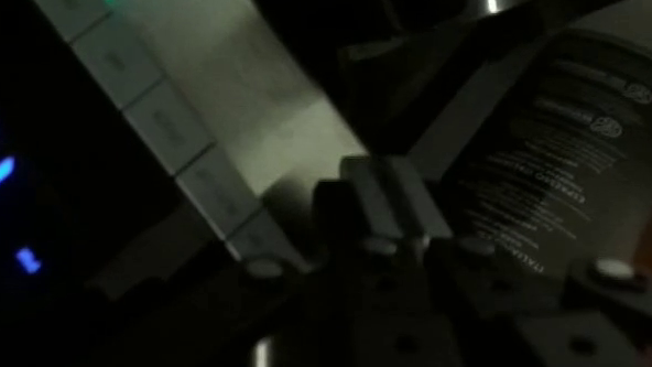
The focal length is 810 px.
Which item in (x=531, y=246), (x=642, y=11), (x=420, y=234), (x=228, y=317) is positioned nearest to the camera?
(x=228, y=317)

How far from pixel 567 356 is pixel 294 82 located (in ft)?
0.354

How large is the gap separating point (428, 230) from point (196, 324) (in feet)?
0.165

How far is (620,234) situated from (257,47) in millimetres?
196

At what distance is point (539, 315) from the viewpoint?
0.111m

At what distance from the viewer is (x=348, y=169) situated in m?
0.165

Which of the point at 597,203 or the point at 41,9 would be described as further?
the point at 597,203

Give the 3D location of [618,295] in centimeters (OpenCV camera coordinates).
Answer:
(4.1, 1.6, 12.3)

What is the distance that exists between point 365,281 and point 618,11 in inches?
11.84

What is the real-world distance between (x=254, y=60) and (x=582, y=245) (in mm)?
182

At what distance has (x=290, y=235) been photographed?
0.179 meters

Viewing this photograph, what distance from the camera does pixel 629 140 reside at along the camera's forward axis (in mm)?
344

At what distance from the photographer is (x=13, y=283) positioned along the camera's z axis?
0.468ft

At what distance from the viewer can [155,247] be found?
6.23 inches

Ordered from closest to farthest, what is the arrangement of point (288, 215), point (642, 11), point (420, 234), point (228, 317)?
point (228, 317), point (420, 234), point (288, 215), point (642, 11)

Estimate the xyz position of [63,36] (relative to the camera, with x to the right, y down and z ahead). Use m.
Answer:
(-0.052, -0.029, 0.153)

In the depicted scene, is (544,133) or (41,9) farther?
(544,133)

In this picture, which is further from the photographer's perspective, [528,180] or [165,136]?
[528,180]

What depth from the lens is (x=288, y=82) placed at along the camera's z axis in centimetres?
19.1

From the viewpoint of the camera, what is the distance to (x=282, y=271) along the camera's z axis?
121 millimetres

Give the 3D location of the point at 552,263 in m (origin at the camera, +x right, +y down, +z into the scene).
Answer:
(0.083, 0.029, 0.314)

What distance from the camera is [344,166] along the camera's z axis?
166 mm

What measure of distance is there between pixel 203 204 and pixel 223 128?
0.79 inches
